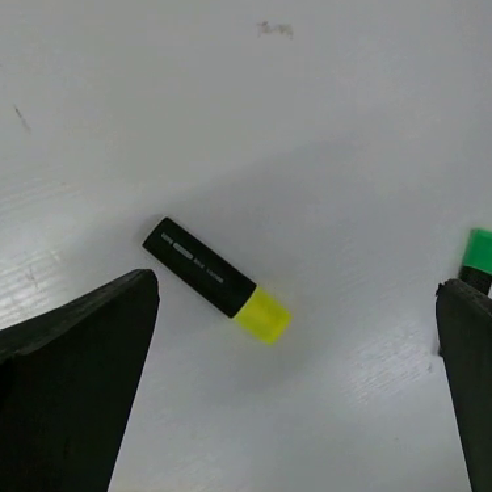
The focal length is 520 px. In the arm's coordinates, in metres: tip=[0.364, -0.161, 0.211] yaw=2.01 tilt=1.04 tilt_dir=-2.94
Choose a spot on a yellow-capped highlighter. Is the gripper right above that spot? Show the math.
Yellow-capped highlighter: at (240, 299)
Spot straight below the gripper: (196, 287)
Gap right in the picture ≈ 0.027 m
Gap up in the picture ≈ -0.007 m
Picture right, in the arm's axes = (cos(yaw), sin(yaw)) = (cos(2.01), sin(2.01)) = (-0.425, 0.905)
Picture up, in the arm's axes = (-sin(yaw), cos(yaw)) = (-0.905, -0.425)
Move = gap right × picture right + gap up × picture up = 0.027 × (-0.425, 0.905) + (-0.007) × (-0.905, -0.425) = (-0.005, 0.027) m
Target = tip + move = (0.364, -0.161) + (-0.005, 0.027) = (0.359, -0.134) m
Length of the move = √((-0.005)² + 0.027²) = 0.027 m
Lined up (within 0.02 m)? 0.027 ≥ 0.02, so no
